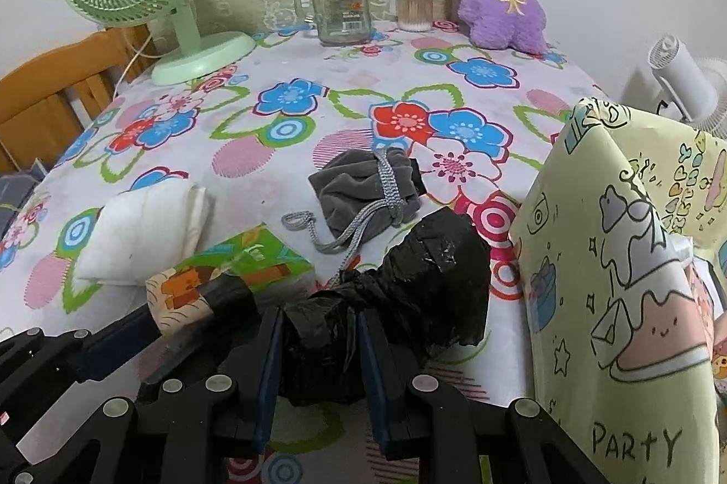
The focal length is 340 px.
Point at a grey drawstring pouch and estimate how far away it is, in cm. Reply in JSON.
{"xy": [367, 193], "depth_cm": 17.5}
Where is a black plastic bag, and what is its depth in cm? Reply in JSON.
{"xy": [428, 290], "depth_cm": 11.8}
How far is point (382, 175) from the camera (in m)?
0.172
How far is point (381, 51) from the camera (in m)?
0.380
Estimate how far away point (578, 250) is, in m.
0.090
